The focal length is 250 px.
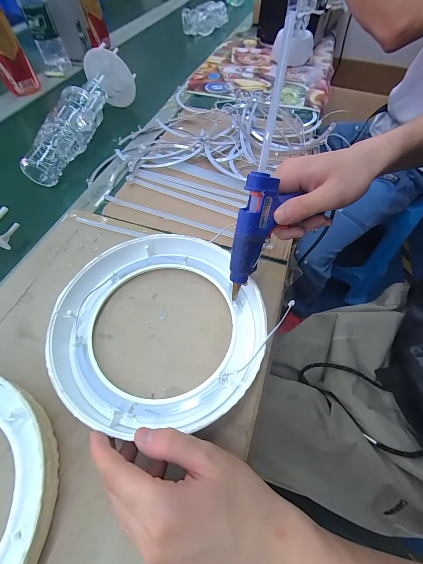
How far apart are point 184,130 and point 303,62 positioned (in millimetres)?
464

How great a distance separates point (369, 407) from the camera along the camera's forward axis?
0.310 m

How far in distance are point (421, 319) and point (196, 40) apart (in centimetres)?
113.3

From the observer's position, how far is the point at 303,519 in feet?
0.575

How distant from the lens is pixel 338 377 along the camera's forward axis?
342 millimetres

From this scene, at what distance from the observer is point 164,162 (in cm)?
43.0

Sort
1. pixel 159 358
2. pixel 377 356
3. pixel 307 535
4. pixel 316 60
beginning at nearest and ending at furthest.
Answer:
pixel 307 535, pixel 159 358, pixel 377 356, pixel 316 60

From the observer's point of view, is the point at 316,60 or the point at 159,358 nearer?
the point at 159,358

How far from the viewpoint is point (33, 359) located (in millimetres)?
264

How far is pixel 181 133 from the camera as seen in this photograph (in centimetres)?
47.6

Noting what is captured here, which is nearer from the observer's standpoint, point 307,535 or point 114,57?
point 307,535

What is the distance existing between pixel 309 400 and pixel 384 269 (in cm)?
92.5

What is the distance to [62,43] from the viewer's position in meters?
0.646

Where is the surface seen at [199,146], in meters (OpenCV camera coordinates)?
(-0.022, -0.241, 0.439)

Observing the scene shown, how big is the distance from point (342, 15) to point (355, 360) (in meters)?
1.229

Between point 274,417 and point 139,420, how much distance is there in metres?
0.165

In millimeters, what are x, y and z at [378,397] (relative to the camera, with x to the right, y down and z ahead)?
(227, 157, 336)

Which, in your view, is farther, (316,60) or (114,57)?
(316,60)

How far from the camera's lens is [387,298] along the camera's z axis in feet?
1.279

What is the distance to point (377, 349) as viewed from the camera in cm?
35.1

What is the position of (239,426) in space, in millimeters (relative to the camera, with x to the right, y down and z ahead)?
(26, 135, 232)

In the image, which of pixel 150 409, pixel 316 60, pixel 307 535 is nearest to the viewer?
pixel 307 535

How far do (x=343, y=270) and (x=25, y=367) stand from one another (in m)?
1.075
